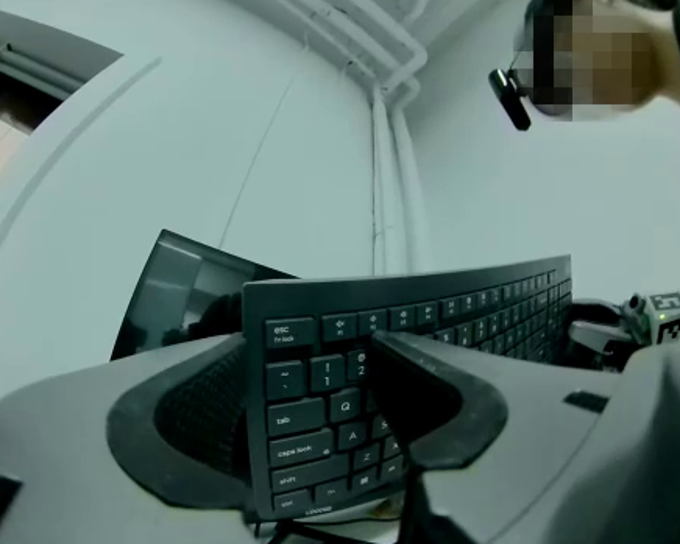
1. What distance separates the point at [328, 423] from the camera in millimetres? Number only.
100
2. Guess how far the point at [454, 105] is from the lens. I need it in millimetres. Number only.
1319
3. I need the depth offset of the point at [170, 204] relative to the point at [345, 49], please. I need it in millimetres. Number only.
-661
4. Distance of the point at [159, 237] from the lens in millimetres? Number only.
256
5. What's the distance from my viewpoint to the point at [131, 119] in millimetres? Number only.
402
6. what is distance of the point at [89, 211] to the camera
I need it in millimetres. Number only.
329
